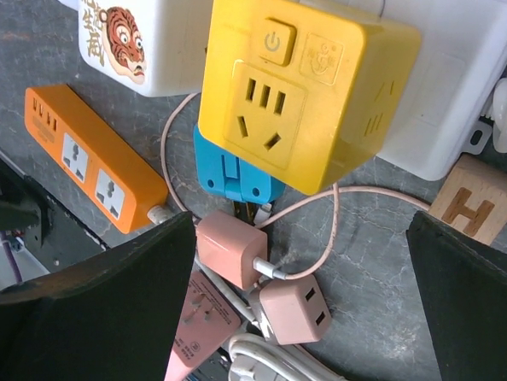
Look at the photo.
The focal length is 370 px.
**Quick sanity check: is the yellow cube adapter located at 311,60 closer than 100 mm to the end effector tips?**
yes

